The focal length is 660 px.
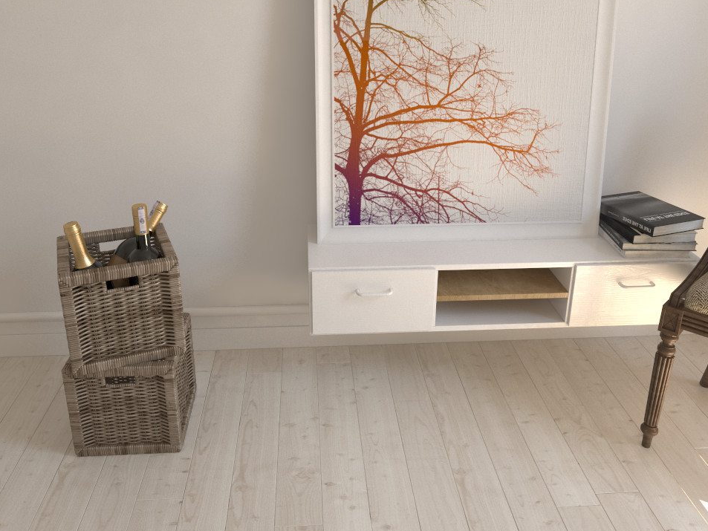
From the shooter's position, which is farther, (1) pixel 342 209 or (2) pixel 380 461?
(1) pixel 342 209

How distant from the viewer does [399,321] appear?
187cm

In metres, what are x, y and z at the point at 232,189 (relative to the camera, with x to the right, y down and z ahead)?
(-0.38, -0.24, 2.02)

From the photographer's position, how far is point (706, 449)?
182 cm

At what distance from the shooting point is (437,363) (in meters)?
2.18

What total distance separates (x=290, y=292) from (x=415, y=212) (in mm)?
524

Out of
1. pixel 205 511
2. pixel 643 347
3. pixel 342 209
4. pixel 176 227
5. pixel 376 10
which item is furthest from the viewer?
pixel 643 347

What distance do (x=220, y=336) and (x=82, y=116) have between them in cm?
83

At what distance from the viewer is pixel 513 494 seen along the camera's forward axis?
1671 millimetres

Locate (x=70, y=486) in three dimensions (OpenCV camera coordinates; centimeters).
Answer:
(-70, 54, 168)

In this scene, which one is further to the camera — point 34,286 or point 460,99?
point 34,286

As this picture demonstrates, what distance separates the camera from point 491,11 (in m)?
1.77

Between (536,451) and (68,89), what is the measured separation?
1.65 meters

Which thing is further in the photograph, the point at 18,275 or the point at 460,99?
the point at 18,275

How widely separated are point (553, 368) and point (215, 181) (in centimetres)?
123

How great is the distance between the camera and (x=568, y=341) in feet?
7.59

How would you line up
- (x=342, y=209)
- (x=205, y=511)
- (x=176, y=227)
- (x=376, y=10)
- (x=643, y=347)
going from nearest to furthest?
(x=205, y=511) < (x=376, y=10) < (x=342, y=209) < (x=176, y=227) < (x=643, y=347)

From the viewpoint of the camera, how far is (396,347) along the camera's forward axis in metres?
2.26

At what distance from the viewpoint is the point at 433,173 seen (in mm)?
1908

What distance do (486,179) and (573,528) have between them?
3.06 ft

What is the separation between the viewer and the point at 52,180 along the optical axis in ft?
6.45

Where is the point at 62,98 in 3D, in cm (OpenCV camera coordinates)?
(-85, -48, 186)

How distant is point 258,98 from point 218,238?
1.55 feet
